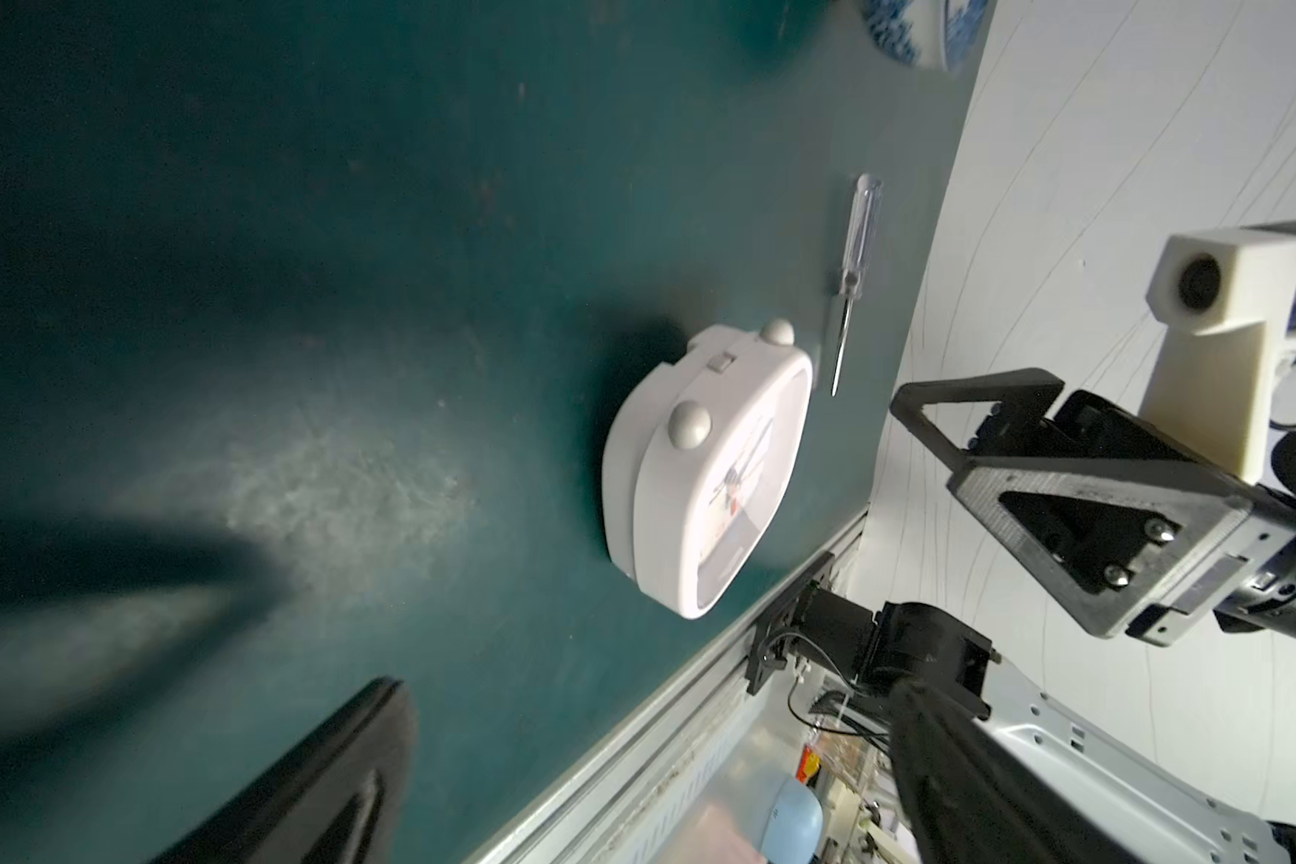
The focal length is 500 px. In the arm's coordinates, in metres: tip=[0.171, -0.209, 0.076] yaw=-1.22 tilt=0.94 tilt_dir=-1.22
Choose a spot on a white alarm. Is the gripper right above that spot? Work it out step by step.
White alarm: at (704, 435)
Where the gripper would land: (443, 564)
Offset right in the picture ≈ 0.065 m
Offset up in the picture ≈ 0.021 m
Picture right, in the arm's axes = (cos(yaw), sin(yaw)) = (cos(-1.22), sin(-1.22)) = (0.344, -0.939)
Picture up, in the arm's axes = (-sin(yaw), cos(yaw)) = (0.939, 0.344)
Move = offset right · picture right + offset up · picture up = 0.065 · (0.344, -0.939) + 0.021 · (0.939, 0.344) = (0.042, -0.054) m
New position = tip + move = (0.171, -0.209) + (0.042, -0.054) = (0.213, -0.263) m
Length of the move = √(0.042² + (-0.054)²) = 0.068 m
Lined up (within 0.02 m)? 0.068 ≥ 0.02, so no
